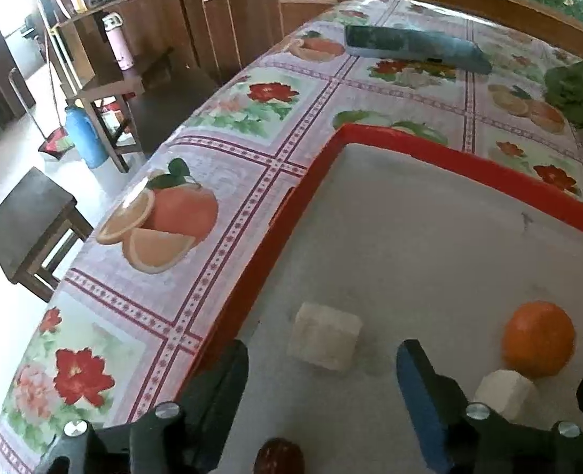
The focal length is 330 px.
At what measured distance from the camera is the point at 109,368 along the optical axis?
139 mm

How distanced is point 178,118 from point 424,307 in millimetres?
802

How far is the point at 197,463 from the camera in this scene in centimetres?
6.1

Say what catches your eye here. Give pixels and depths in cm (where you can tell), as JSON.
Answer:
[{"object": "pale grey floor", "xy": [468, 240], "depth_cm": 16.5}, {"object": "bench", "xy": [32, 221]}]

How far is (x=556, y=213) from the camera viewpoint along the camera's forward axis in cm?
15.4

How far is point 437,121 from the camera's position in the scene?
0.759ft

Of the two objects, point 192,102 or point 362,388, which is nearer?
point 362,388

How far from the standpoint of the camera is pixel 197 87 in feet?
2.874

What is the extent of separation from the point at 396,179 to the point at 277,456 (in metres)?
0.164

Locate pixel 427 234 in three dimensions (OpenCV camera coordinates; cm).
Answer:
(7.5, -0.2, 17.0)

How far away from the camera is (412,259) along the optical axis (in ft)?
0.533

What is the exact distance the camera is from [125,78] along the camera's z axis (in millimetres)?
1019

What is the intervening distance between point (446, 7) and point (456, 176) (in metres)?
1.059

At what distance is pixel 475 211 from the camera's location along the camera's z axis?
17.7cm

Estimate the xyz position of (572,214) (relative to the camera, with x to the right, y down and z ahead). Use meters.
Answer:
(0.170, -0.018, 0.146)

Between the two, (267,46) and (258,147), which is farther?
(267,46)

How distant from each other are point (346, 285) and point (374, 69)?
0.759 feet

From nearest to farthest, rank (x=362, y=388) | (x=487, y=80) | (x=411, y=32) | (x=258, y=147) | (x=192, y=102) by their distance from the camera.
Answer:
(x=362, y=388) → (x=258, y=147) → (x=487, y=80) → (x=411, y=32) → (x=192, y=102)
